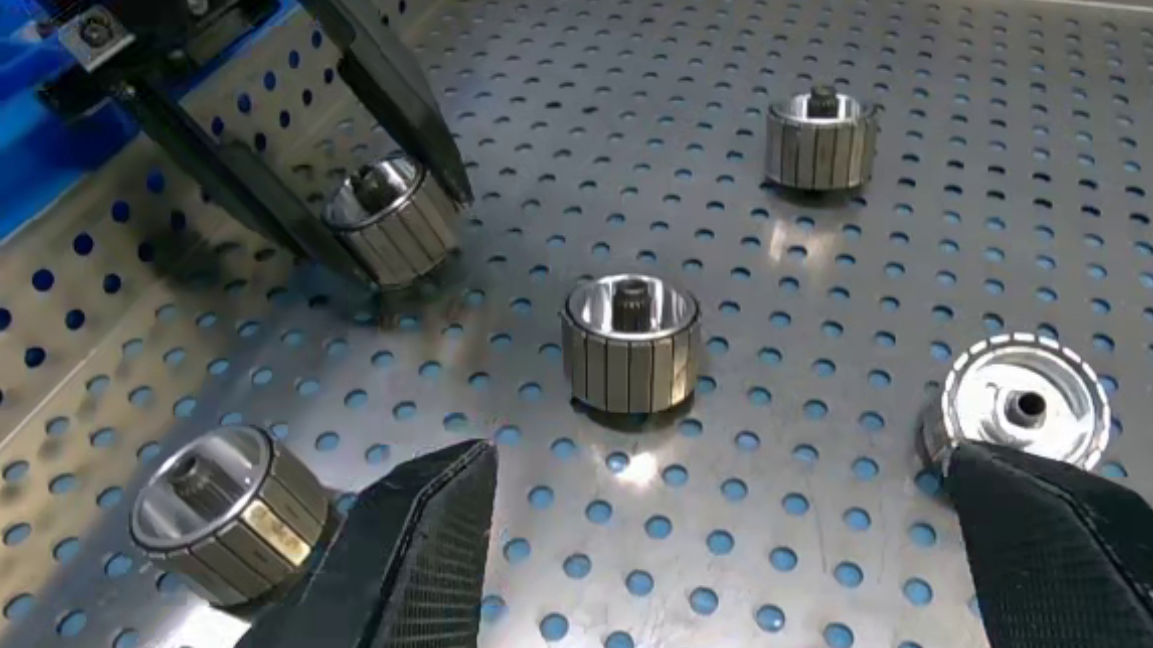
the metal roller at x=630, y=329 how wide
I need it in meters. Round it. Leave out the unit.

0.04

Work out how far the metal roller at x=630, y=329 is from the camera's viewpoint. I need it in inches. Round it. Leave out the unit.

8

